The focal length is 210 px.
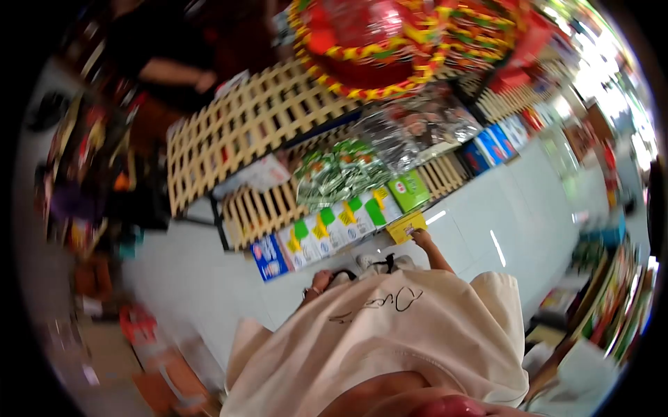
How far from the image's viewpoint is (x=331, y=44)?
29.8 cm

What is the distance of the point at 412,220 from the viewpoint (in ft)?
3.984

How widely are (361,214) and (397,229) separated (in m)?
0.408

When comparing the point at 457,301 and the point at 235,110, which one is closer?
the point at 457,301

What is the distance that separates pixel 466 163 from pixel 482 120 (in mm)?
287

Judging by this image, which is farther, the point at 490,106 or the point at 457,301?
the point at 490,106

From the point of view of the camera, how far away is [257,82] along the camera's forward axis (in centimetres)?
53.1

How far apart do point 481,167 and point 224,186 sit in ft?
4.108

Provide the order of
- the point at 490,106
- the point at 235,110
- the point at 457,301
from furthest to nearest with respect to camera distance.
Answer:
the point at 490,106 → the point at 235,110 → the point at 457,301

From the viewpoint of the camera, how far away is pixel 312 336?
0.253m

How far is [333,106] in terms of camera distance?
1.593 feet

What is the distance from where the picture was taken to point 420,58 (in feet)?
0.841

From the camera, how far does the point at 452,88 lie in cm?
78.3

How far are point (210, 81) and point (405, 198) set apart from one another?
1.076m

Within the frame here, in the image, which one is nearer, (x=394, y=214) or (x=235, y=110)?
(x=235, y=110)

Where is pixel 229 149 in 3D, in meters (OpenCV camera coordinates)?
(-0.288, -0.158, 0.495)

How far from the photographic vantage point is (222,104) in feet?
1.759

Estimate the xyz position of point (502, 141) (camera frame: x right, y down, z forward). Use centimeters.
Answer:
(86.8, -36.1, 84.8)

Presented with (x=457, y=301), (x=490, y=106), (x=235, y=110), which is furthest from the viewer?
(x=490, y=106)

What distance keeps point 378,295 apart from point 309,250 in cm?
66.5

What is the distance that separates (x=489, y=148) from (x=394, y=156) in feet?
1.958

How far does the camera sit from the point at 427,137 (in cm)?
72.6

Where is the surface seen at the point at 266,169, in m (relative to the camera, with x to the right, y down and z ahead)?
(-0.240, -0.133, 0.668)
